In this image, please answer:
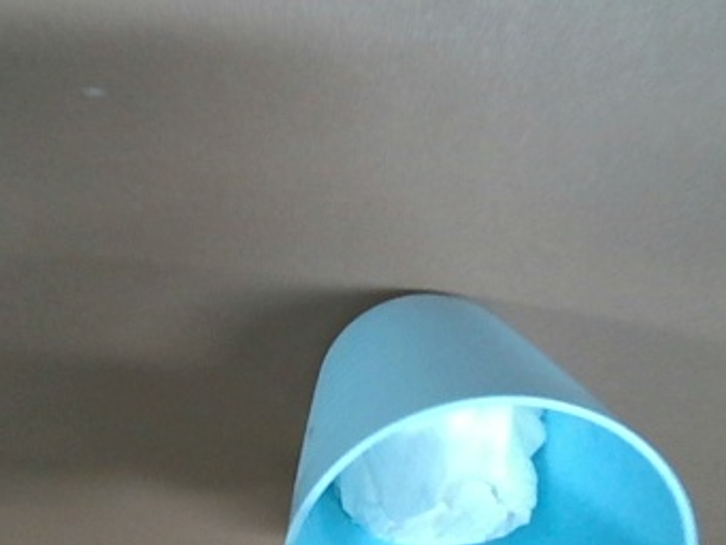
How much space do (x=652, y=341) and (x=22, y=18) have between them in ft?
0.580

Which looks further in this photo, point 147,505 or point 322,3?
point 147,505

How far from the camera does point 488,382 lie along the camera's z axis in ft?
0.486

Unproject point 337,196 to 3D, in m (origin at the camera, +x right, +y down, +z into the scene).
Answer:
(-0.007, -0.018, 0.204)

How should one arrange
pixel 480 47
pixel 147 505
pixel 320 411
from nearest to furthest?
pixel 320 411 → pixel 480 47 → pixel 147 505

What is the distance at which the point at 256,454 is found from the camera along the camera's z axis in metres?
0.225

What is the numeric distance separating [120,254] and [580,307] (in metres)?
0.119

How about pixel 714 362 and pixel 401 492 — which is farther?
pixel 714 362

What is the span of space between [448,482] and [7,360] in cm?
11.8

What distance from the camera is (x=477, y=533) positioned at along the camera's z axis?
19.6 cm

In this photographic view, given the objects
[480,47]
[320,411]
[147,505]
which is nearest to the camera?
[320,411]

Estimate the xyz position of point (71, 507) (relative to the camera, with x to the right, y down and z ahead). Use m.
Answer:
(-0.083, 0.067, 0.226)

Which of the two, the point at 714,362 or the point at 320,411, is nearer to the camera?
the point at 320,411

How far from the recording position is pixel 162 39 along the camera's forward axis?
0.619ft

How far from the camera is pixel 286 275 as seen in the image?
20.9cm

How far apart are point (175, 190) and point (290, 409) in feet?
0.219

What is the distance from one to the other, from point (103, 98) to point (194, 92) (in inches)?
0.86

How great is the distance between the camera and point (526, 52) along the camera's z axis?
19.8 cm

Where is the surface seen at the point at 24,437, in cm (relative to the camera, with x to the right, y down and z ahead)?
(-9.3, 4.5, 21.7)

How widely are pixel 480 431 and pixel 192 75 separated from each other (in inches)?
4.17

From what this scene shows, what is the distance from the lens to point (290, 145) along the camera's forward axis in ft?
0.653

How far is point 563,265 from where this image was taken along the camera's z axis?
215mm

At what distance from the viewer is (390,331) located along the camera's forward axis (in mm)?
188
